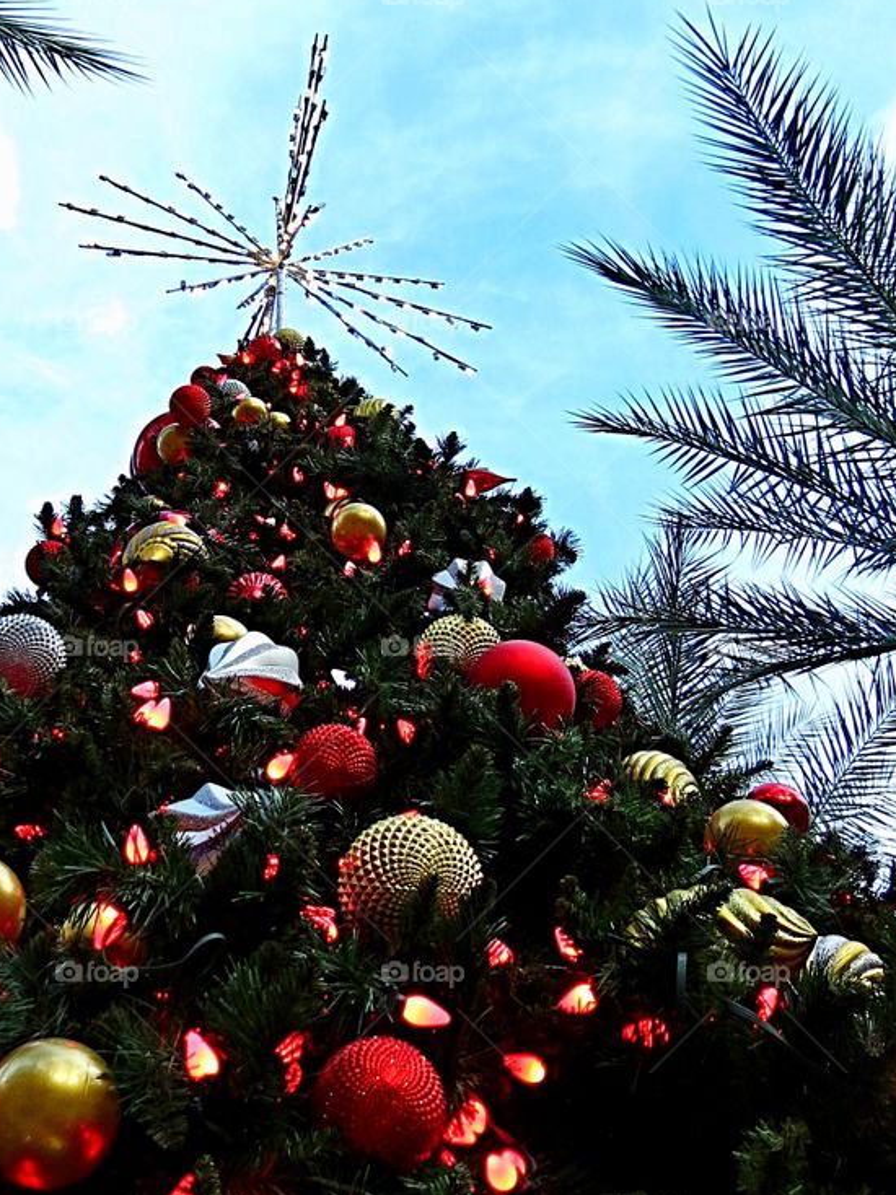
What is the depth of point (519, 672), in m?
2.730
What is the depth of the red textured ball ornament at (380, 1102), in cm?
147.6
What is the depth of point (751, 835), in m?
2.385
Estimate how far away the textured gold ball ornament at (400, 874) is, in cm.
186.6
